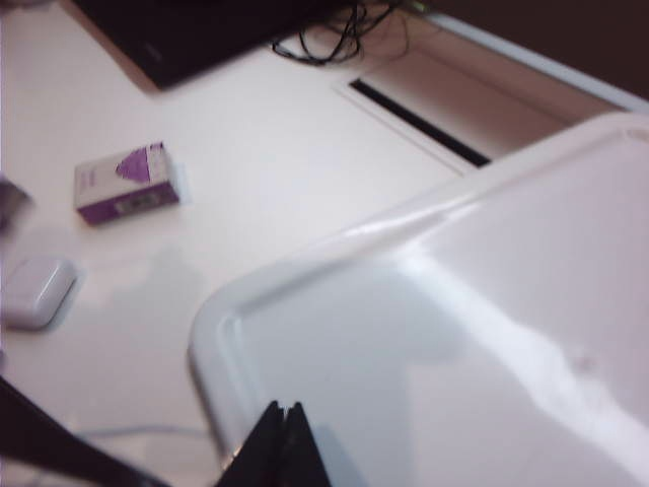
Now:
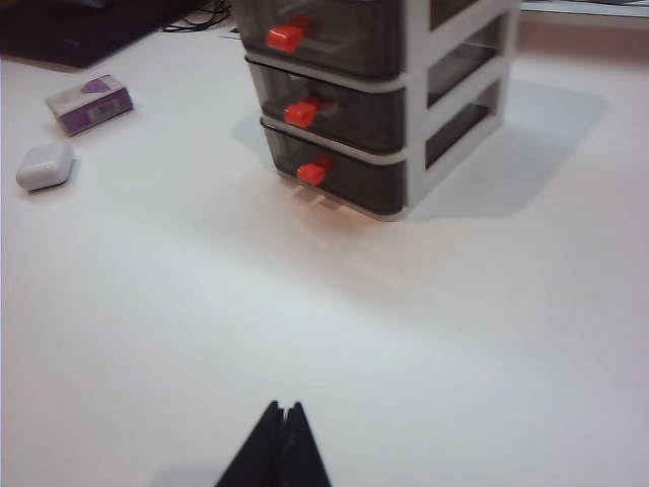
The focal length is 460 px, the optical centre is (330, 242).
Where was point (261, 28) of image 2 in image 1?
out of view
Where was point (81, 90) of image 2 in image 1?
[117, 169]
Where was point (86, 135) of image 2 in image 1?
[108, 233]
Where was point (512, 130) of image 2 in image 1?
out of view
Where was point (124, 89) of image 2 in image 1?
[166, 183]
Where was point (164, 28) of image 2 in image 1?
[274, 47]
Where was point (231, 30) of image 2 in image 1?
[352, 80]
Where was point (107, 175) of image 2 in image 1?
[92, 338]
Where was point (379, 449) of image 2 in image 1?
out of view
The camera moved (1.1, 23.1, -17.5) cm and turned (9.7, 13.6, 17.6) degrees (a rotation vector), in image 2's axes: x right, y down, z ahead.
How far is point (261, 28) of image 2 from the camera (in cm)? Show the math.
Match in image 1: out of view, so can't triangulate
Depth ≈ 27.3 cm
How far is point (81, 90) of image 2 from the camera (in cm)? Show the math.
Match in image 1: (117, 169)
Lens distortion: small
Without the rotation = (117, 169) rotated by (-9.7, -13.6, -17.6) degrees = (-36, 338)
Parallax in y = 338 - 90 = 248 px
Pixels from centre = 338 - 242 = 96 px
Depth = (focal length · move down - pixels from centre · move ahead) / parallax = (460 · 23.1 - 96 · (-17.5)) / 248 = (10626 - (-1680)) / 248 = 12306 / 248 = 49.6 cm
